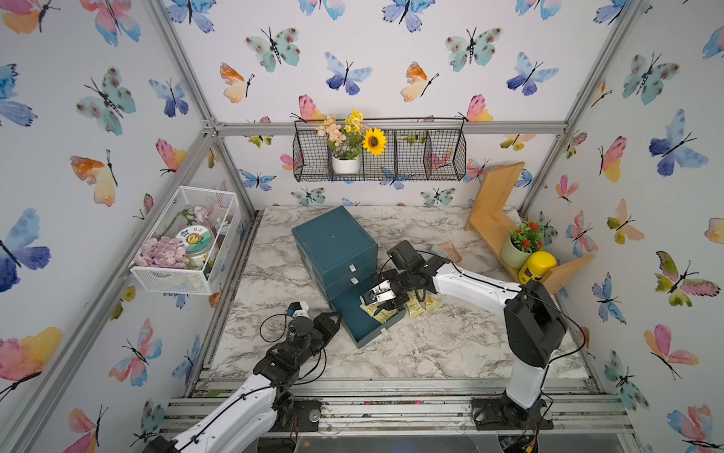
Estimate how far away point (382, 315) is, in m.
0.914
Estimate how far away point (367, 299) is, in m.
0.736
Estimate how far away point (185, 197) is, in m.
0.773
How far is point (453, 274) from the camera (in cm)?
61.2
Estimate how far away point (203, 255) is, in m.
0.666
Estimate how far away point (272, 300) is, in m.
0.968
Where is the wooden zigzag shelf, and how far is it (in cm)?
(490, 225), 109.6 cm
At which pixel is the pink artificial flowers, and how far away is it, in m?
(165, 251), 0.606 m
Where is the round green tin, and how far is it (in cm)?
(197, 240), 66.6 cm
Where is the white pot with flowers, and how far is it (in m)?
(349, 147), 0.927 m
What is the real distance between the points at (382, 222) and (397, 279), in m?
0.466
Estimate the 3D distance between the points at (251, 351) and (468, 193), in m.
0.978
